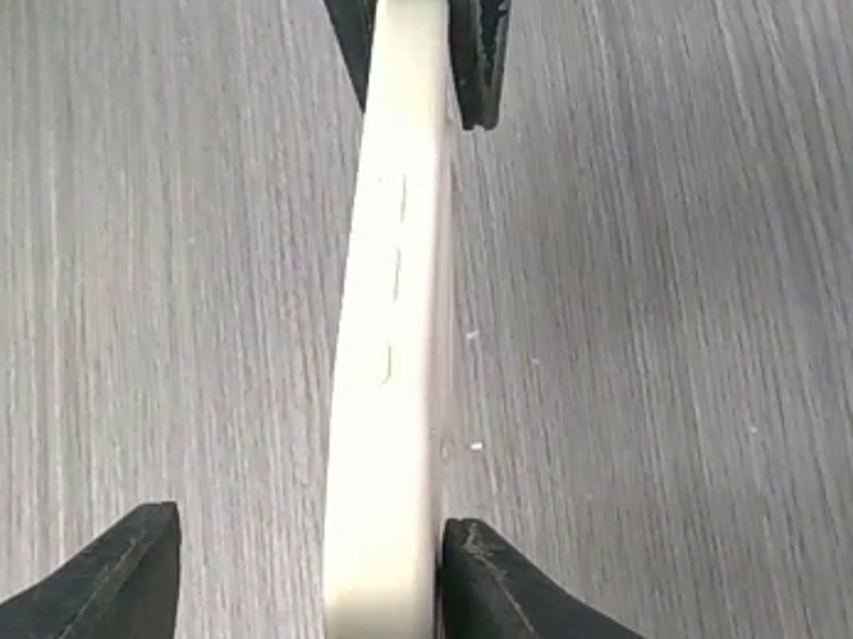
does the case at x=399, y=404 fall within 2 centimeters of gripper tips
1: No
2: Yes
Answer:
1
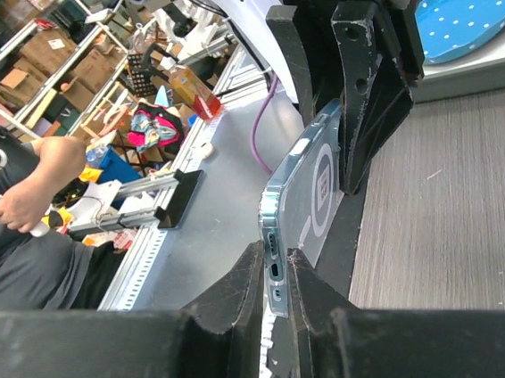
does the phone at x=305, y=209 fall within 2.3 centimeters of gripper tips
1: No
2: Yes
Answer:
1
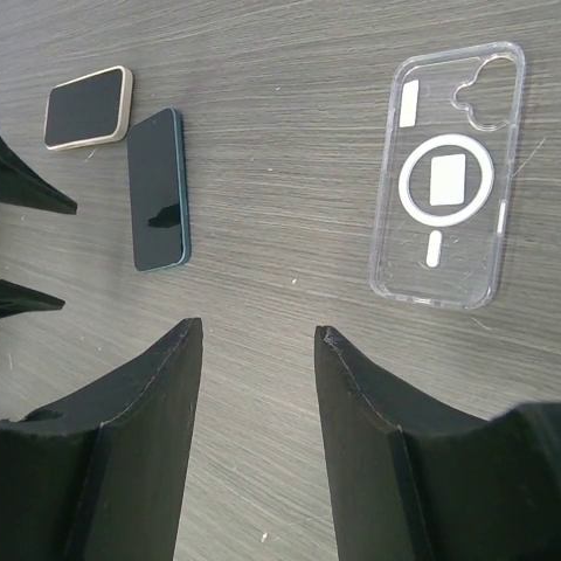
does the small beige-rimmed dark slab at x=88, y=109 fall within 30 centimeters of gripper tips
1: Yes
2: No
Answer:
2
